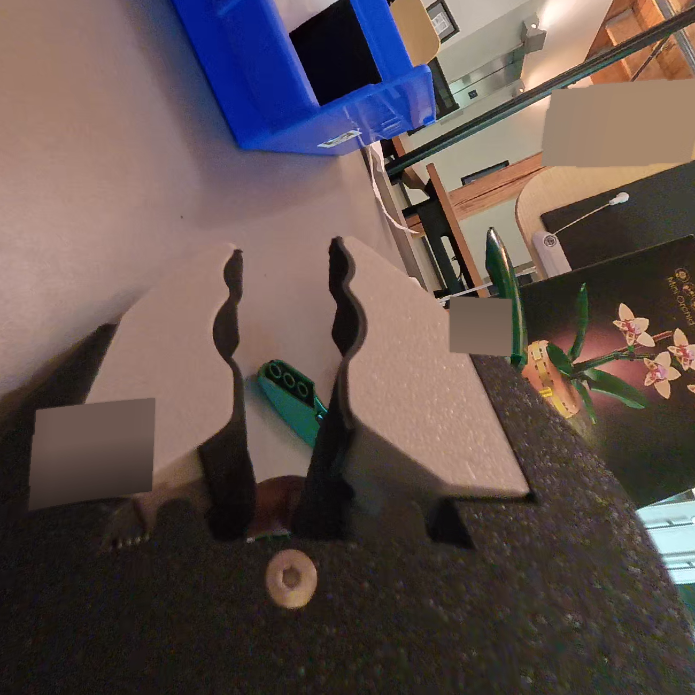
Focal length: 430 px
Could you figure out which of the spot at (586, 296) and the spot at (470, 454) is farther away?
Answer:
the spot at (586, 296)
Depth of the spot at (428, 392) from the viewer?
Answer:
82 mm
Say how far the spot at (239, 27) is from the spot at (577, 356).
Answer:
352 mm
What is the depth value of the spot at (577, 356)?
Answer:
388 mm
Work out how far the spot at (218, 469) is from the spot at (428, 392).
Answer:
39 mm
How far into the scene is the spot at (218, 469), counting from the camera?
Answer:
73 mm
